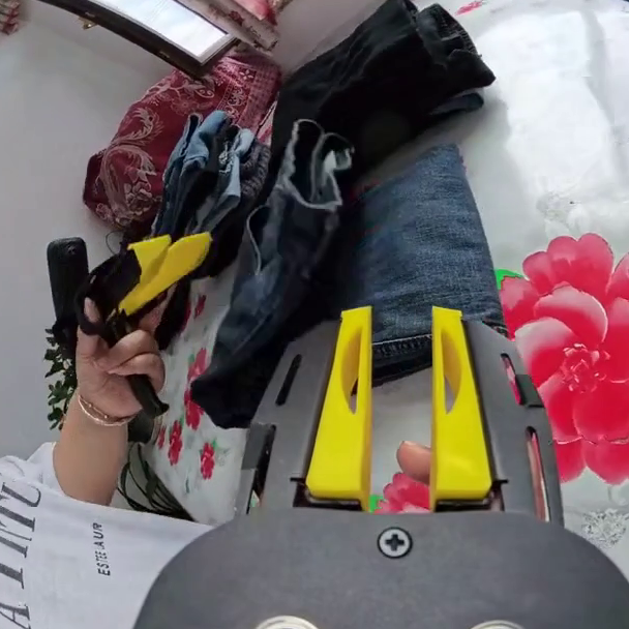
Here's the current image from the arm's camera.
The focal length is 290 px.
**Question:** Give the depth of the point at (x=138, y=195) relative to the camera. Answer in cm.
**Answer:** 98.9 centimetres.

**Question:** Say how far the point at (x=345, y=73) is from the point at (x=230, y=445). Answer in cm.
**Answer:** My estimate is 64.6 centimetres.

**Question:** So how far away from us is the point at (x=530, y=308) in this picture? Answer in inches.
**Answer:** Maybe 7.7 inches.

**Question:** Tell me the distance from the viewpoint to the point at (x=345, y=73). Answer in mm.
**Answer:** Roughly 333 millimetres.

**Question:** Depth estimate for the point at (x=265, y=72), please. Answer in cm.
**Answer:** 125.4 centimetres from the camera.

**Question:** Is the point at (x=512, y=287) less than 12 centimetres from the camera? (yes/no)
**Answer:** No.

